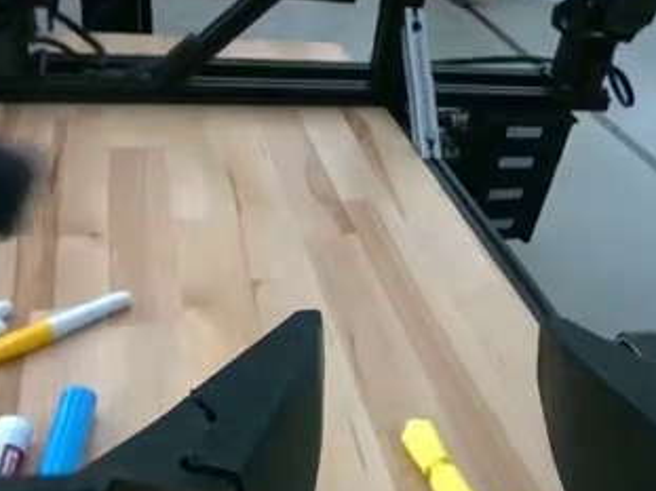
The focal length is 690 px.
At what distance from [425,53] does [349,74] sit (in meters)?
0.102

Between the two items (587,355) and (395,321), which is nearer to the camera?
(587,355)

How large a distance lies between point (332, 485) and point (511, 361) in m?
0.162

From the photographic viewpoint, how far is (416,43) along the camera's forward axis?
0.701 meters

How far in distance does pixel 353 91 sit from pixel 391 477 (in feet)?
1.565

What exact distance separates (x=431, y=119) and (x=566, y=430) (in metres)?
0.618

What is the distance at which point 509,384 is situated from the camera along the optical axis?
1.437 feet

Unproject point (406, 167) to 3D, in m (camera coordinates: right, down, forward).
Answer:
(0.076, -0.075, 0.653)

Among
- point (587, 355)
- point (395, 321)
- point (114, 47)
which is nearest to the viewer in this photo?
point (587, 355)

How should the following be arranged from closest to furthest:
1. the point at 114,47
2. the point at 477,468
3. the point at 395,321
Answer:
the point at 477,468 → the point at 395,321 → the point at 114,47

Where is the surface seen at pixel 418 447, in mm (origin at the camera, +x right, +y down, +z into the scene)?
(50, 111, 374)

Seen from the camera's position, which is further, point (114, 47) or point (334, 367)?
point (114, 47)

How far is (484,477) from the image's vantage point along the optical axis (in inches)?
14.79

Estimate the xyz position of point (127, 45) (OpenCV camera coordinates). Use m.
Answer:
(-0.224, -0.226, 0.777)

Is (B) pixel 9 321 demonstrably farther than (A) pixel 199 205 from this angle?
No

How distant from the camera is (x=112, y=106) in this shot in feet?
2.192

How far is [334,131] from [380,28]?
0.408 feet

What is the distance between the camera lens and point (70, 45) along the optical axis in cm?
72.2

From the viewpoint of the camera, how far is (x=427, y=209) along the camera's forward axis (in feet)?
1.963

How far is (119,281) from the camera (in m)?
0.473

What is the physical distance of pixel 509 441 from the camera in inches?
15.70

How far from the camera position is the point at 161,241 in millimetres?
513

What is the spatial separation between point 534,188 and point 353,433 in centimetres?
59.3
